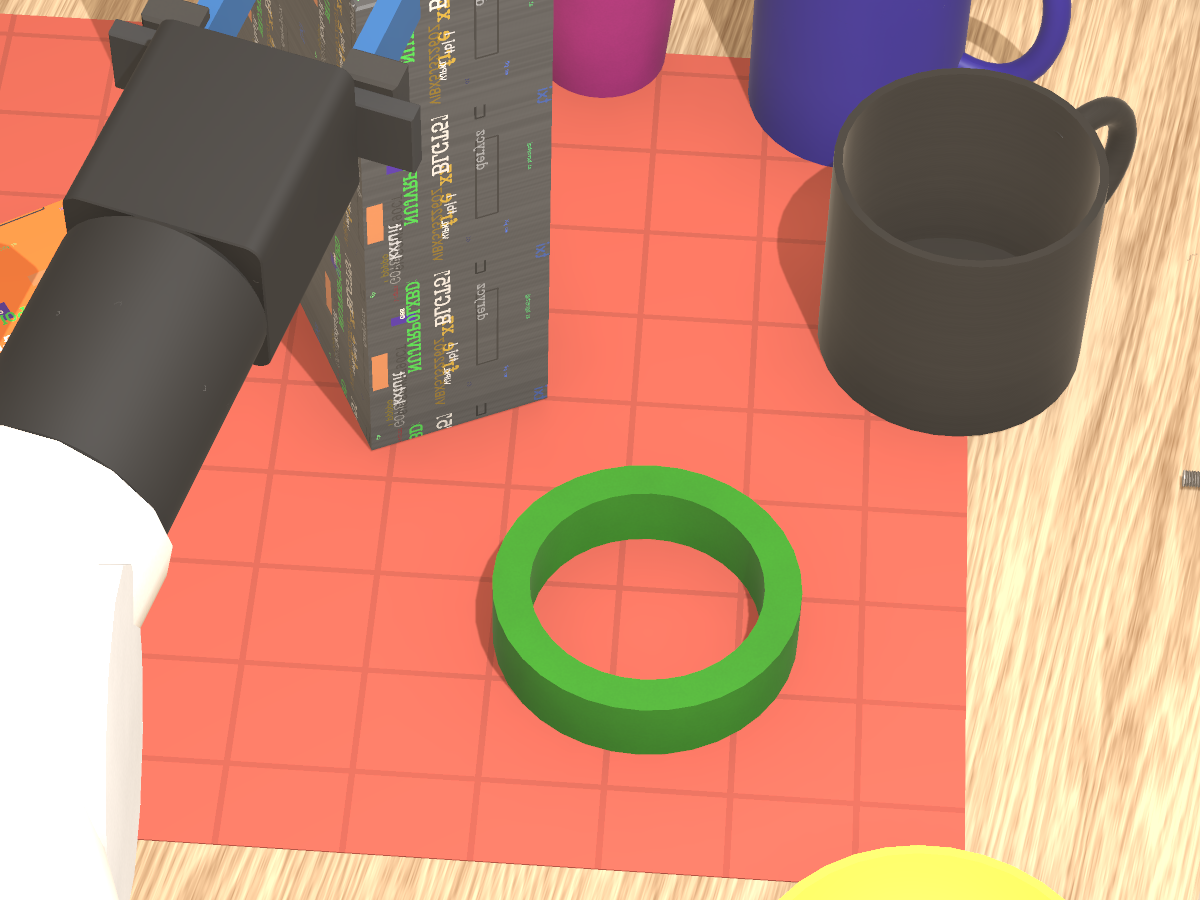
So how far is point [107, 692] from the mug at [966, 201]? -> Around 0.57 m.
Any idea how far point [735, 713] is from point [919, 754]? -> Around 0.06 m.
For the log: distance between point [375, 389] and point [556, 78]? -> Around 0.19 m.
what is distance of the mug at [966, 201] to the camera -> Around 1.41 m.
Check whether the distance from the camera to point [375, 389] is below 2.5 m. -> Yes.
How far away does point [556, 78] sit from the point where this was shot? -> Around 1.47 m.
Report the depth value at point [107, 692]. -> Around 0.91 m.
